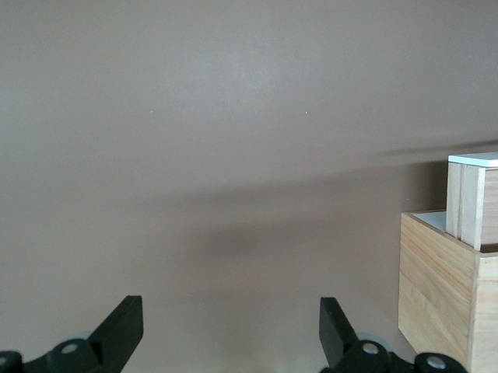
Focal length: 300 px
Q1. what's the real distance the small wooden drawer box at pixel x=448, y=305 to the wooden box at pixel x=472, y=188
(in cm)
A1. 18.3 centimetres

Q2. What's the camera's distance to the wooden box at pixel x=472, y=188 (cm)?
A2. 40.9 centimetres

